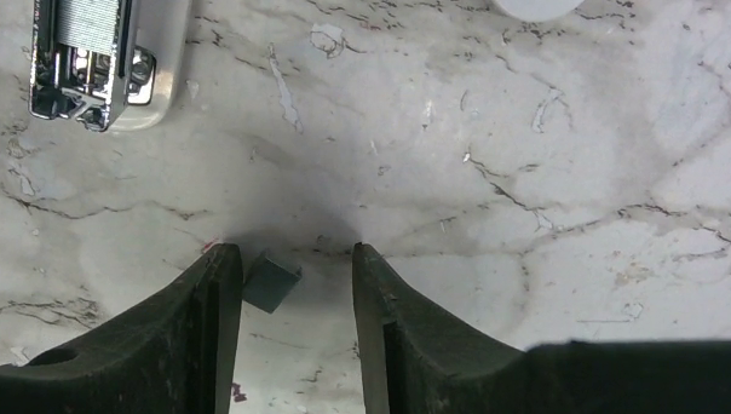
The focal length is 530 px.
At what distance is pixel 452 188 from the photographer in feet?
0.484

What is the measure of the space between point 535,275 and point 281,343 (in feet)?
0.269

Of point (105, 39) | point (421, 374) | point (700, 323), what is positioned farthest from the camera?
point (700, 323)

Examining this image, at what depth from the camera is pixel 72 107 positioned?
9.6 cm

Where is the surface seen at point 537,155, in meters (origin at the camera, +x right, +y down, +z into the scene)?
(0.046, -0.014, 0.145)

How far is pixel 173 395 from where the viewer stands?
3.05 inches

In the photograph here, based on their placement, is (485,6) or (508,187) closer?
(485,6)

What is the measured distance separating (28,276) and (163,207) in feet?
0.162

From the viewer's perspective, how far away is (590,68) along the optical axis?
5.31 inches

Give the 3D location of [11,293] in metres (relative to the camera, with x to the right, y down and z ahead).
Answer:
(-0.107, 0.026, 0.149)

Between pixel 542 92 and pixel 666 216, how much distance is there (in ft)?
0.188

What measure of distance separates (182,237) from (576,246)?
115mm

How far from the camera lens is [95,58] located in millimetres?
95

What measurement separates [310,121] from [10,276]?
3.99 inches

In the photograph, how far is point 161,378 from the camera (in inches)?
2.80

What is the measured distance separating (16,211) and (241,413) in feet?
0.329

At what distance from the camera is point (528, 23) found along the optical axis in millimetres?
127

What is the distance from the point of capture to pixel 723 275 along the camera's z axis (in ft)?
0.568

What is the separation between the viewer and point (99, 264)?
0.147 m

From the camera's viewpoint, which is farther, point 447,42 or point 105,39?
point 447,42

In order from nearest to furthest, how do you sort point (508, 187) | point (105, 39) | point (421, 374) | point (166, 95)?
point (421, 374) < point (105, 39) < point (166, 95) < point (508, 187)

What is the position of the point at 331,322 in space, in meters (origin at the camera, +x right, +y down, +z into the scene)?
(-0.011, 0.036, 0.167)
